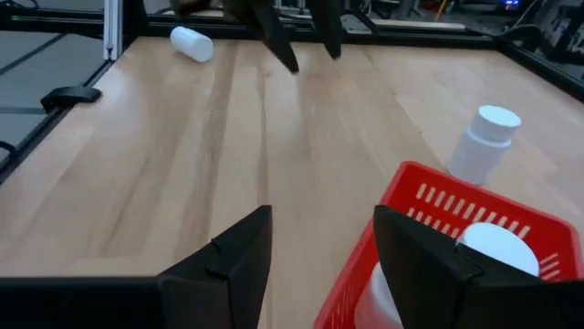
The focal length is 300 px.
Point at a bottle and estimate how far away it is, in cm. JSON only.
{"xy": [484, 144], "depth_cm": 26.7}
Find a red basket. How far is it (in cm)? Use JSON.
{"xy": [444, 202], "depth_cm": 22.4}
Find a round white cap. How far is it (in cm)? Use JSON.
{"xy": [485, 237], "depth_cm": 15.6}
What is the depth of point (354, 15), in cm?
57.8
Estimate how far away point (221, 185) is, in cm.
27.4
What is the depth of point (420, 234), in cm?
7.8
